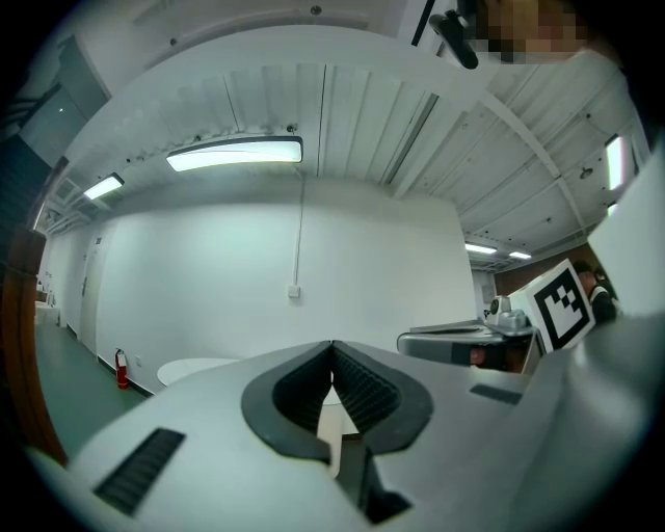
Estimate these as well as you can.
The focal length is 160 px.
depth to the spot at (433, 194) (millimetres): 1734
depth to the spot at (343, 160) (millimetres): 1398
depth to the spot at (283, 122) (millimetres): 980
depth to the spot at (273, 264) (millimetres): 1272
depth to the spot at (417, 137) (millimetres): 1065
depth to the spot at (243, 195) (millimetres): 1431
